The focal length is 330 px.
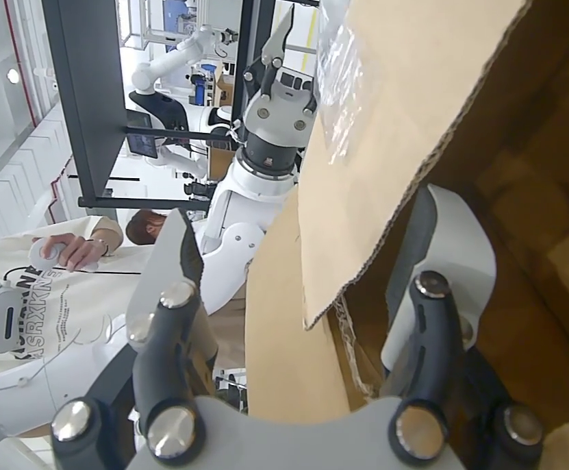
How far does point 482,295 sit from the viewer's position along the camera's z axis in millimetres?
81

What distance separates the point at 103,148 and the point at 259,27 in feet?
1.387

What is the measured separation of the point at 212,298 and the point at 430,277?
37.3 cm

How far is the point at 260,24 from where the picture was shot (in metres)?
0.514

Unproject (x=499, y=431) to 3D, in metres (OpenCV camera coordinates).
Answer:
(0.045, 0.042, 0.071)

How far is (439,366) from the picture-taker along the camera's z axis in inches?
2.69

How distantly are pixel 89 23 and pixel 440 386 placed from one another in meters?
0.751

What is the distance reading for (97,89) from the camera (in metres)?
0.641

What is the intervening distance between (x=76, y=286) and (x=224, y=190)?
617 millimetres

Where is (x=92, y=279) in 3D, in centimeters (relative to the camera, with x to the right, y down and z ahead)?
(-44.4, 10.5, 82.9)

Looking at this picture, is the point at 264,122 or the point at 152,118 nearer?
the point at 264,122

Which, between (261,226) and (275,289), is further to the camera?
(261,226)

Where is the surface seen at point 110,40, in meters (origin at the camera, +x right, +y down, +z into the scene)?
(-0.376, -0.408, 0.680)

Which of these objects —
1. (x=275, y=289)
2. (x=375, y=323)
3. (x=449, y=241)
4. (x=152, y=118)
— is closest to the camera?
(x=449, y=241)

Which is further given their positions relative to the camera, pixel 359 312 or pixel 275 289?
pixel 275 289

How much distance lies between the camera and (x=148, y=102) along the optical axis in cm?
125.3

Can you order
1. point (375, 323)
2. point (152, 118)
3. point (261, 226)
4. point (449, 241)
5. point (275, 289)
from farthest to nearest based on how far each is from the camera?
point (152, 118)
point (261, 226)
point (275, 289)
point (375, 323)
point (449, 241)

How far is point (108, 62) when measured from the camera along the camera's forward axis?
2.241 ft

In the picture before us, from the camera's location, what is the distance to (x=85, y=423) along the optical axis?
2.97 inches

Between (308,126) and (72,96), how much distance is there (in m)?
0.463

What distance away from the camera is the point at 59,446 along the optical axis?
0.073m

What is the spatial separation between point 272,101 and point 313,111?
0.136 feet

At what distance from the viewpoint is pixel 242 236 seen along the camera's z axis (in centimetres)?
39.0
